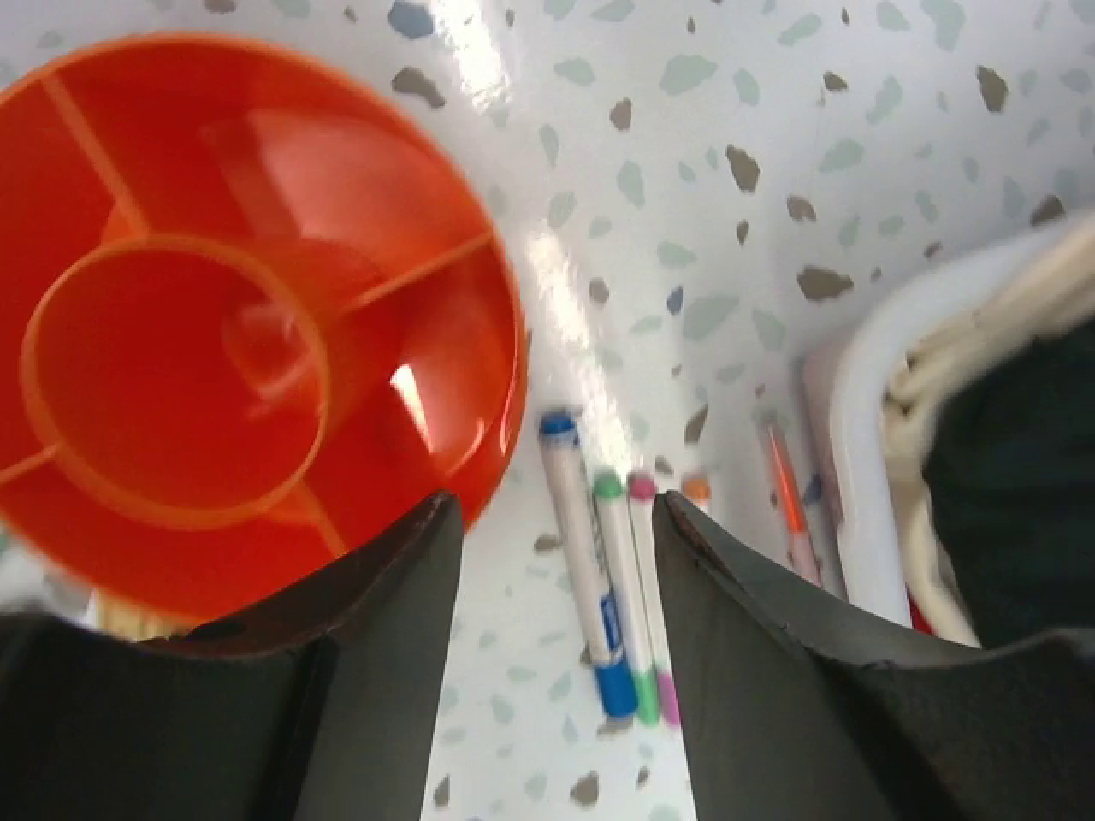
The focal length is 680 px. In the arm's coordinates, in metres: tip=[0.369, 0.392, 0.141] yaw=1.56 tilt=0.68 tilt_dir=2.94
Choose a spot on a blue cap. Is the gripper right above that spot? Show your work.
Blue cap: pixel (613, 676)
Spot straight below the gripper: (509, 399)
Offset right in the picture ≈ 0.044 m
Offset up in the picture ≈ -0.125 m
Picture right, in the arm's axes = (cos(yaw), sin(yaw)) = (cos(1.56), sin(1.56)) = (0.011, 1.000)
Picture up, in the arm's axes = (-sin(yaw), cos(yaw)) = (-1.000, 0.011)
Move = offset right × picture right + offset up × picture up = 0.044 × (0.011, 1.000) + (-0.125) × (-1.000, 0.011) = (0.125, 0.043) m
New position = tip + move = (0.369, 0.392) + (0.125, 0.043) = (0.494, 0.435) m
Length of the move = √(0.125² + 0.043²) = 0.132 m
Lined up (within 0.02 m)? 0.132 ≥ 0.02, so no
